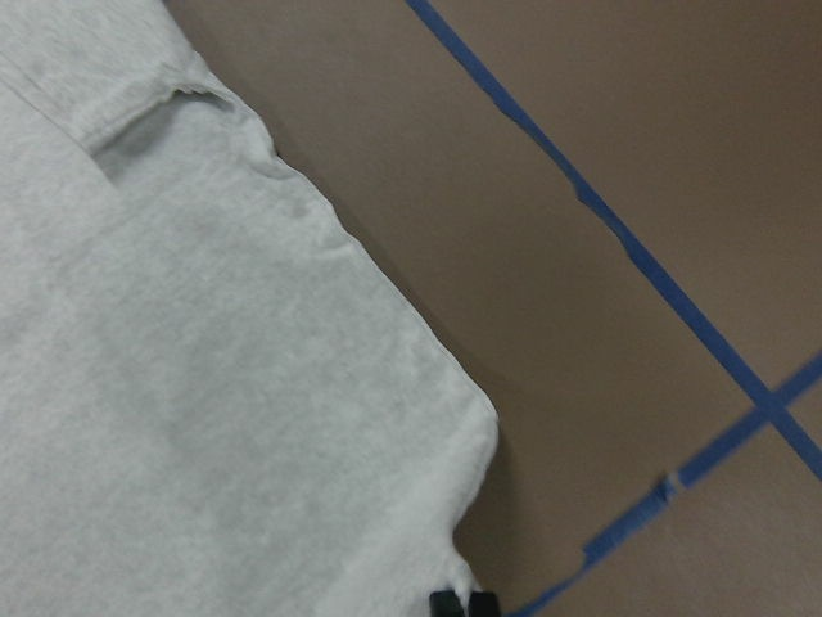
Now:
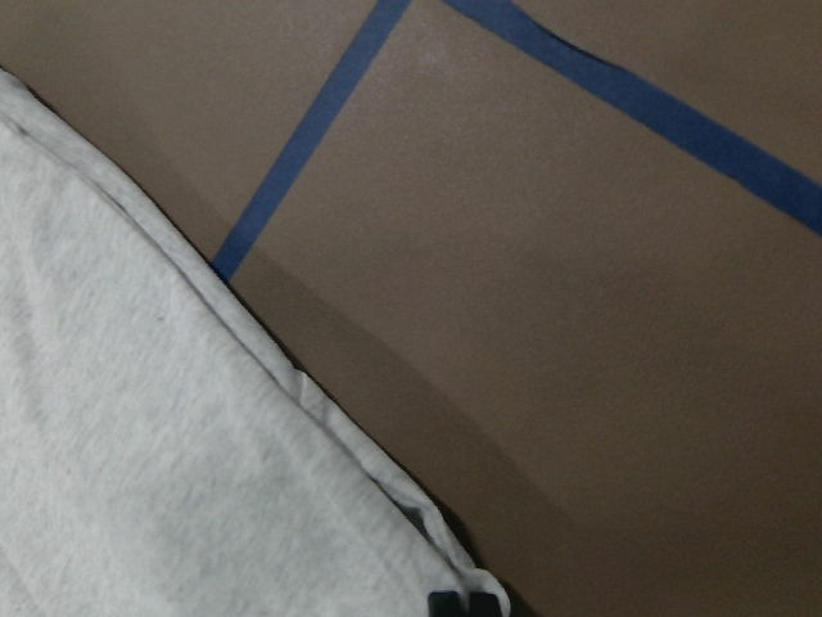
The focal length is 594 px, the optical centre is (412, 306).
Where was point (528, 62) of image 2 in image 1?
out of view
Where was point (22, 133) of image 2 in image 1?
out of view
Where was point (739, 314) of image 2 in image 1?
[402, 68]
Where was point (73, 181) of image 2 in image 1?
out of view
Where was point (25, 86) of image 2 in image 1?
out of view
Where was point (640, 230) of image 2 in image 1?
[373, 25]
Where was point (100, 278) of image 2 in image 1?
out of view
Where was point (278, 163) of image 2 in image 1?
out of view
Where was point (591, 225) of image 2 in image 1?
[353, 18]
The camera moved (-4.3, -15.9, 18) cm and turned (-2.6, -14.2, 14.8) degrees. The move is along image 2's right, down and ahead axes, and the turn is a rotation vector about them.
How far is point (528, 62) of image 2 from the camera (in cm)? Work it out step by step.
Match in image 1: out of view, so can't triangulate
Depth ≈ 17.1 cm
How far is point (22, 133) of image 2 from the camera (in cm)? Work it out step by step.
Match in image 1: out of view, so can't triangulate
Depth ≈ 22.7 cm
